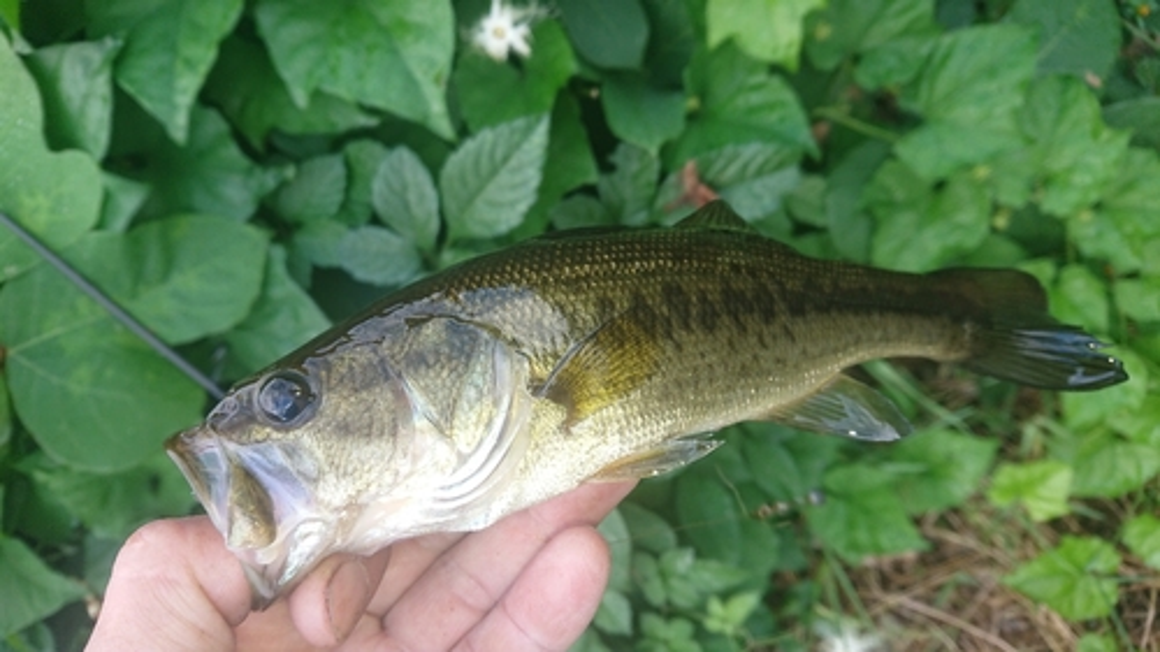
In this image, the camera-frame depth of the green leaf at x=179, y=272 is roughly 37.9 cm.
